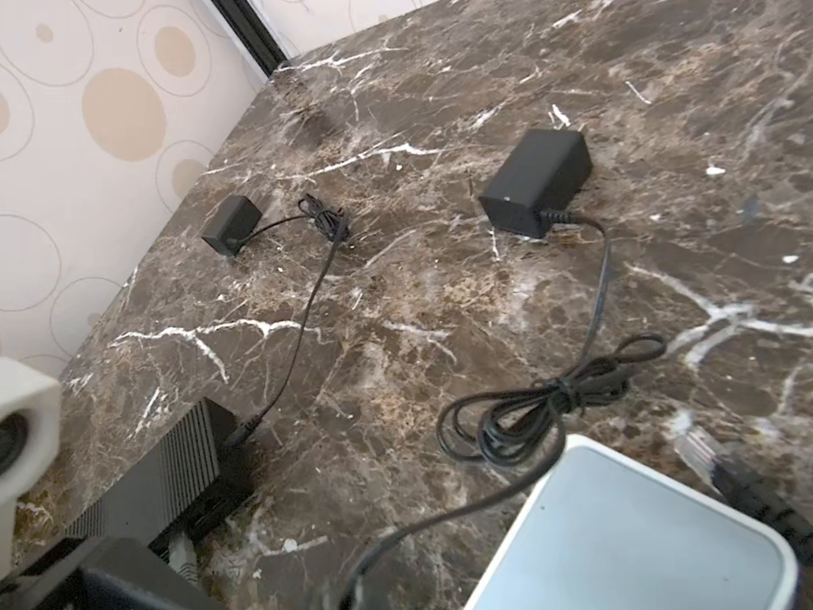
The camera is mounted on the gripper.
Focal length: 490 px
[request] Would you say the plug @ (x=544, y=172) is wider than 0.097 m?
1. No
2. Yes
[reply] 1
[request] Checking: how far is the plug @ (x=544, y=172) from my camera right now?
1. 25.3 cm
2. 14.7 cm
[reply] 1
